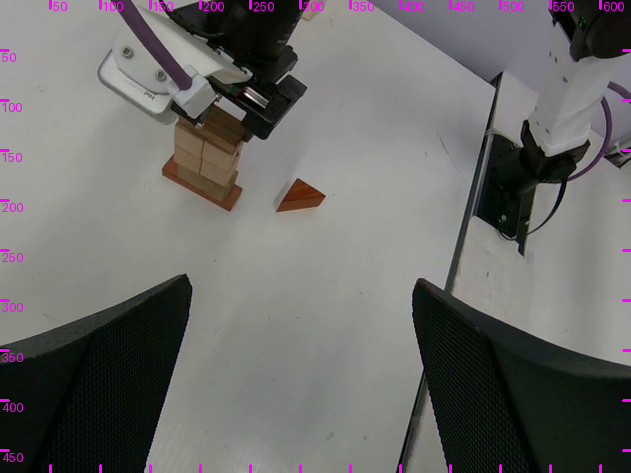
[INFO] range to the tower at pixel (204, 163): 393 mm
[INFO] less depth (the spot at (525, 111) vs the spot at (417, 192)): the spot at (417, 192)
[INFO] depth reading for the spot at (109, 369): 93 mm
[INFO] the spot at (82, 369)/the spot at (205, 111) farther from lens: the spot at (205, 111)
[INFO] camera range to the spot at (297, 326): 435 mm
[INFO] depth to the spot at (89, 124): 441 mm
